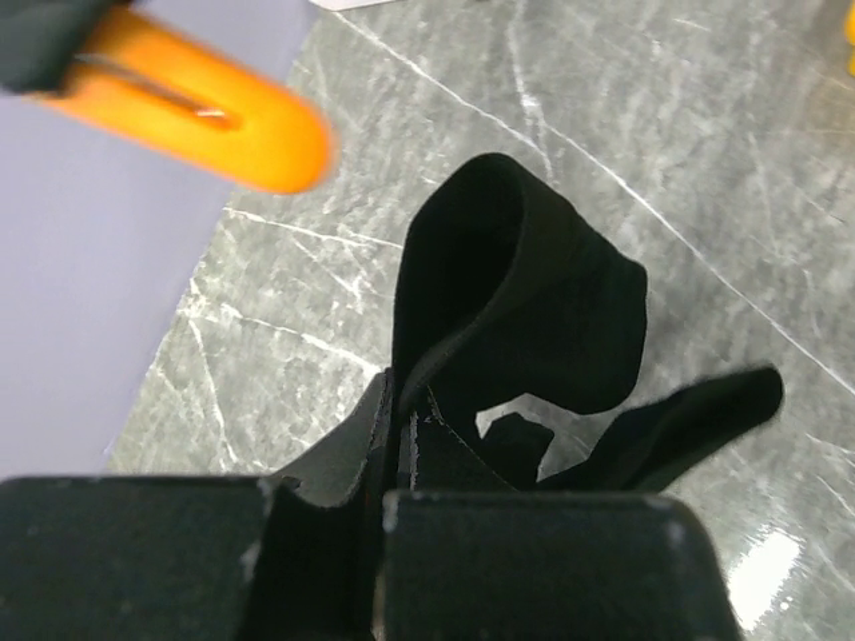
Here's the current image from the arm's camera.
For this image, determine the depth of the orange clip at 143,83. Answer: 6.4 cm
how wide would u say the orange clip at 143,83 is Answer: 1.4 cm
